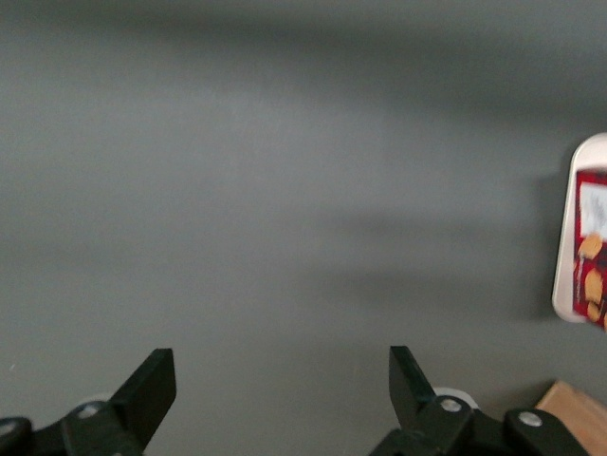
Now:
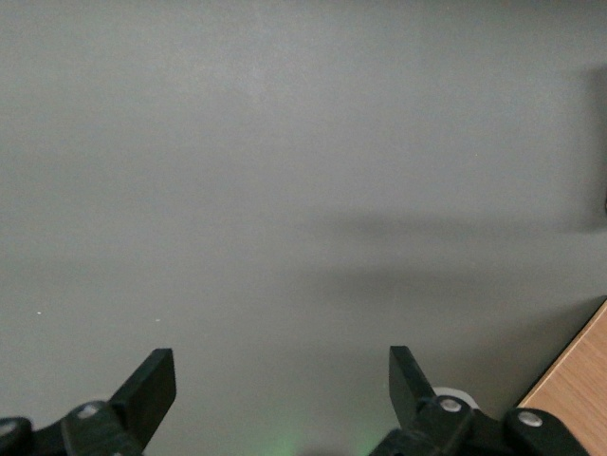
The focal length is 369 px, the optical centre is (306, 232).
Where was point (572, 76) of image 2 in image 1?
[519, 182]
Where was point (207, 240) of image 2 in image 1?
[180, 308]
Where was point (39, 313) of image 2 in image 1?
[14, 366]
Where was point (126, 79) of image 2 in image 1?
[112, 159]
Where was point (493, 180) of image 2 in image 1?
[448, 269]
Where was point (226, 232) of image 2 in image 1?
[198, 301]
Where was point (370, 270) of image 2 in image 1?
[332, 343]
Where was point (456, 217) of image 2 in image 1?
[414, 299]
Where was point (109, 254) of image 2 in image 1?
[86, 315]
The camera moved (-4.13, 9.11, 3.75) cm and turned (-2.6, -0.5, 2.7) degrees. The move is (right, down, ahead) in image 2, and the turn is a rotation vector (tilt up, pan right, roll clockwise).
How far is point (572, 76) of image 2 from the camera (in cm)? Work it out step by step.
In image 1: (519, 182)
Lens distortion: small
Corrected for the turn = (519, 182) rotated by (2.6, 0.5, -2.7) degrees = (522, 154)
Disparity in y = 154 − 76 = 78 px
Pixels from centre = 154 − 232 = -78 px
Depth = (focal length × move down − pixels from centre × move ahead) ÷ disparity = (369 × 9.11 − (-78) × 3.75) ÷ 78 = (3361.59 − (-292.5)) ÷ 78 = 3654.09 ÷ 78 = 46.8 cm
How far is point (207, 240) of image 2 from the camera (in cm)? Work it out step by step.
In image 1: (180, 308)
Lens distortion: small
Corrected for the turn = (180, 308) rotated by (2.6, 0.5, -2.7) degrees = (188, 296)
Disparity in y = 296 − 240 = 56 px
Pixels from centre = 296 − 232 = 64 px
Depth = (focal length × move down − pixels from centre × move ahead) ÷ disparity = (369 × 9.11 − 64 × 3.75) ÷ 56 = (3361.59 − 240) ÷ 56 = 3121.59 ÷ 56 = 55.7 cm
